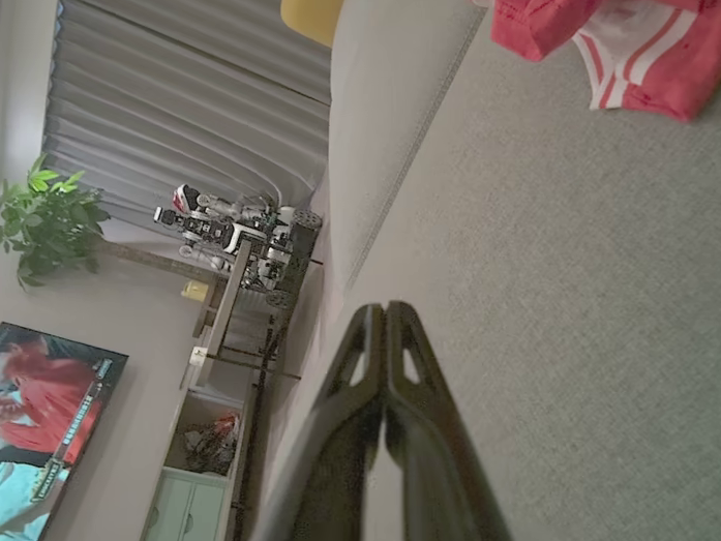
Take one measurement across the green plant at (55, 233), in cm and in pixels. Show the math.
Real size: about 77.9 cm
Endpoints: (11, 184), (89, 271)
Size in the image = sqrt((89 - 11)^2 + (271 - 184)^2) = 117 px
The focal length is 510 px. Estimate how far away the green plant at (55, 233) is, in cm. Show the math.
Distance = focal length * real size / size in the image = 510 * 77.9 / 117 = 339.6 cm
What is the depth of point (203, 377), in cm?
253.6
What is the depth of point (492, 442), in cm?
24.1
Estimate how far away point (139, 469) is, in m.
2.726
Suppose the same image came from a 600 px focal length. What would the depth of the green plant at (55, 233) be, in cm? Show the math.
Distance = focal length * real size / size in the image = 600 * 77.9 / 117 = 399.5 cm
